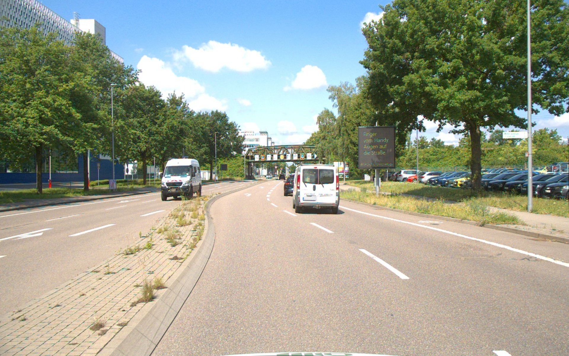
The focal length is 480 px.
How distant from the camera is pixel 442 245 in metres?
11.0

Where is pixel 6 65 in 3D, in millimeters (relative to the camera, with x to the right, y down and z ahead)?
(-24310, -8971, 41215)

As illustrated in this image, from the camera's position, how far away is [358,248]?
34.0 feet

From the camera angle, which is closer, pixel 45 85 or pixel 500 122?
pixel 500 122

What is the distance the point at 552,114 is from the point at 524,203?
603 cm

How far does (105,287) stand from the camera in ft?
18.9

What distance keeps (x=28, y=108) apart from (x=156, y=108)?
33019 millimetres

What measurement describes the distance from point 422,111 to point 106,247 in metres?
23.4

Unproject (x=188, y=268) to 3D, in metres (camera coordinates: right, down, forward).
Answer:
(-1.51, 1.32, 7.16)

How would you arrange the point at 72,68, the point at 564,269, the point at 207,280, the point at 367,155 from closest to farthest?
the point at 207,280
the point at 564,269
the point at 367,155
the point at 72,68

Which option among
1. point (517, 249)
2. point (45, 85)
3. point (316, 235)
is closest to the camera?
point (517, 249)

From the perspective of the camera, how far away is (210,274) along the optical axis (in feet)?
24.5

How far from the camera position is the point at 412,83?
2367 centimetres

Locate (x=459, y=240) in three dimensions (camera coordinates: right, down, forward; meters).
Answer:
(4.26, 1.56, 11.96)

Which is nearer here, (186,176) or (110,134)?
(186,176)

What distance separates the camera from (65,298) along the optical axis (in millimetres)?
5260

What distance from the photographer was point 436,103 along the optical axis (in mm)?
26532

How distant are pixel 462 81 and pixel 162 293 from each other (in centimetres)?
2210

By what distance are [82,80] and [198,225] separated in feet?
110

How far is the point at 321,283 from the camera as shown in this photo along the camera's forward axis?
22.5 ft

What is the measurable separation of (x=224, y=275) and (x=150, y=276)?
131cm

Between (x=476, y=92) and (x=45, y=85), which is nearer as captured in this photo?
(x=476, y=92)

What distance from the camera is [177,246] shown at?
911 centimetres
